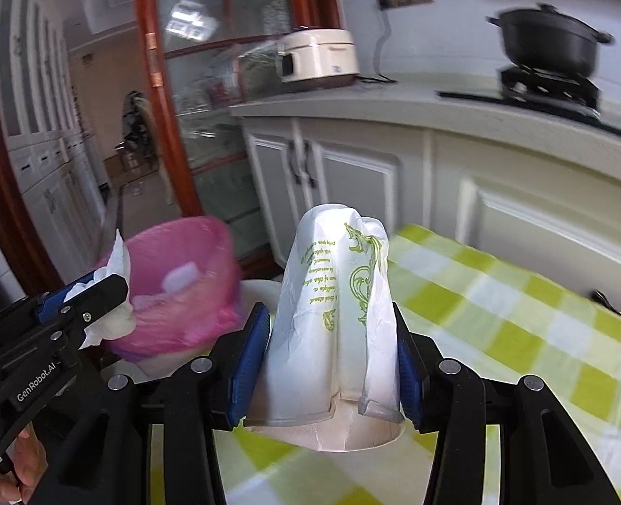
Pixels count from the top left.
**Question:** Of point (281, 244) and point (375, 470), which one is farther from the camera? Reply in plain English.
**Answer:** Comparing point (281, 244) and point (375, 470), the more distant object is point (281, 244).

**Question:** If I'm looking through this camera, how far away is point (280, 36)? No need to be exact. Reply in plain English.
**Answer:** Seen from the camera, point (280, 36) lies at a depth of 103 cm.

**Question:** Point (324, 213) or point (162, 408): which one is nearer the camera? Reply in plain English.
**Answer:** Of point (324, 213) and point (162, 408), nearest the camera position is point (162, 408).

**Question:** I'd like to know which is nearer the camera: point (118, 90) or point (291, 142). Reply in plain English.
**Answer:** Of point (291, 142) and point (118, 90), the one nearer the lens is point (291, 142).

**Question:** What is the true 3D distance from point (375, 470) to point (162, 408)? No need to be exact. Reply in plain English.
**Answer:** The segment joining point (375, 470) and point (162, 408) has a length of 19 cm.

